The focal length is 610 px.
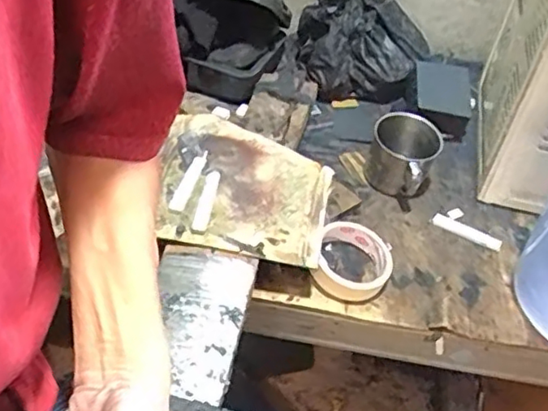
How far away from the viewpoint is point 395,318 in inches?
25.76

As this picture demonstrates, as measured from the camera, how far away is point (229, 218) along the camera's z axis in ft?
2.126

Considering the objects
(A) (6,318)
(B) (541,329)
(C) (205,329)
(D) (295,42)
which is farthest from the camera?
(D) (295,42)

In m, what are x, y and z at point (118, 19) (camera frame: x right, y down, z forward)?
(-0.086, -0.103, 0.342)

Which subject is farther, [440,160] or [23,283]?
[440,160]

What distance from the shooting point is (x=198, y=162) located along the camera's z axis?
0.691 metres

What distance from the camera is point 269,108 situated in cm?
81.2

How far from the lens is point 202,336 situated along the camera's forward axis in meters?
0.561

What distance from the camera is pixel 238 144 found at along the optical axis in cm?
72.8

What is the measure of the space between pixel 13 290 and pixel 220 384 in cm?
22.7

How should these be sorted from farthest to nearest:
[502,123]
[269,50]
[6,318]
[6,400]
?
[269,50] → [502,123] → [6,400] → [6,318]

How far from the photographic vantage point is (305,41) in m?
0.921

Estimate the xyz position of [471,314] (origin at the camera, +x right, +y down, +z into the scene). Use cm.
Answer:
(21.4, 11.8, 66.5)

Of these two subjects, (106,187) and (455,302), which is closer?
(106,187)

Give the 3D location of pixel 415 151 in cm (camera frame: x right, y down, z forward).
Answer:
(17.9, -6.8, 78.3)

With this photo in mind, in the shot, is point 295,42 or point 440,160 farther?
point 295,42

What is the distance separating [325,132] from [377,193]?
5.55 inches

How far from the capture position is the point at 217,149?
2.370ft

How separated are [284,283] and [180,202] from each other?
0.143 meters

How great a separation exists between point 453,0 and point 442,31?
2.05 inches

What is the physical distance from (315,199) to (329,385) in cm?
89.7

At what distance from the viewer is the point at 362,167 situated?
31.71 inches

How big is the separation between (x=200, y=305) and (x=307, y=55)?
0.482m
